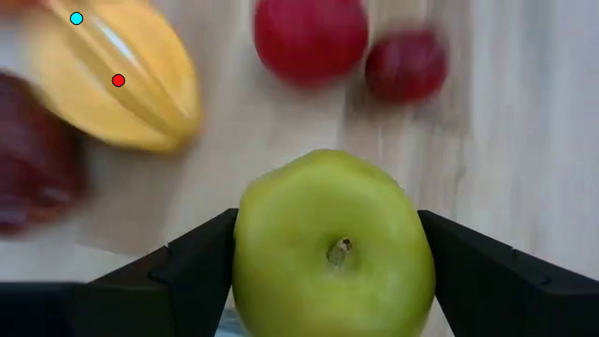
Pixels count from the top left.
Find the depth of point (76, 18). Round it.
6 inches
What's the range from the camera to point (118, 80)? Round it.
6 inches
